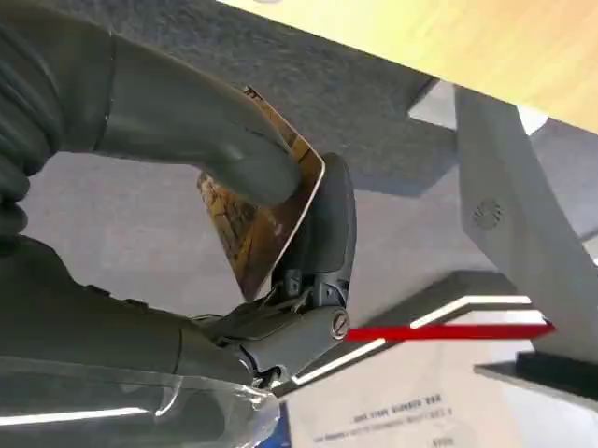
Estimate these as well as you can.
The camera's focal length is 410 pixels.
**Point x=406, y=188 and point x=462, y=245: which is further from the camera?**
point x=462, y=245

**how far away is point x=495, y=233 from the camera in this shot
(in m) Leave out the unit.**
1.11

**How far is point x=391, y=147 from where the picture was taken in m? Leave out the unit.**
1.45

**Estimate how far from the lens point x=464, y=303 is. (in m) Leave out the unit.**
2.61

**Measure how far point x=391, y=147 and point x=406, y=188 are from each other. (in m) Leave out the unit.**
0.31

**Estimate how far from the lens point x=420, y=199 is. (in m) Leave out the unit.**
1.84

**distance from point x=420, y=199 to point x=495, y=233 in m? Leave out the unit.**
0.75

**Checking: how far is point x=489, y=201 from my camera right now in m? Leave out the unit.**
1.12

